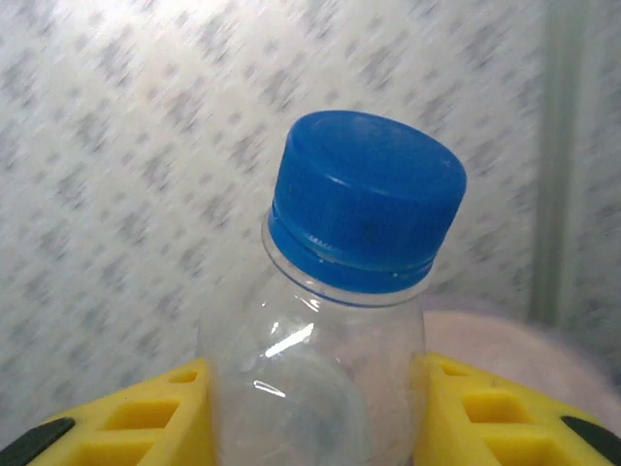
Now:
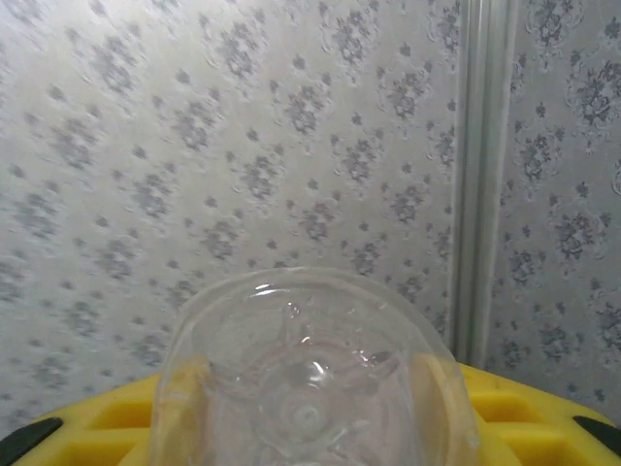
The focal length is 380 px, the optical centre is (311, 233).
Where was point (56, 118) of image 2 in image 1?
[170, 91]
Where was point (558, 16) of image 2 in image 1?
out of view
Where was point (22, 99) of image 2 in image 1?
[145, 77]
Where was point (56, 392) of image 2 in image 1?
[172, 323]
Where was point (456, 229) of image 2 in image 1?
[537, 183]
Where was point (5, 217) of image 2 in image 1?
[134, 176]
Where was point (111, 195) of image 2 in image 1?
[212, 156]
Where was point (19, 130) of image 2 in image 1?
[143, 103]
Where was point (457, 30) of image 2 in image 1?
out of view
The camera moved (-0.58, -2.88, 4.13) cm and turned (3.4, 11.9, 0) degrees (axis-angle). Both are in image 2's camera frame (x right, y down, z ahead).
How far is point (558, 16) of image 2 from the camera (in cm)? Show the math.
Same point in image 1: out of view, so can't triangulate
Depth ≈ 33.0 cm
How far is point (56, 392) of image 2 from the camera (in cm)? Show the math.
Same point in image 1: (172, 323)
Lens distortion: small
Without the rotation = (172, 323) rotated by (-3.4, -11.9, 0) degrees = (70, 358)
Parallax in y = 358 - 392 = -34 px
Pixels from centre = 358 - 233 = 125 px
Depth = (focal length × move down - pixels from centre × move ahead) / parallax = (380 × (-2.88) - 125 × 4.13) / (-34) = (-1094.4 - 516.25) / (-34) = -1610.65 / (-34) = 47.4 cm
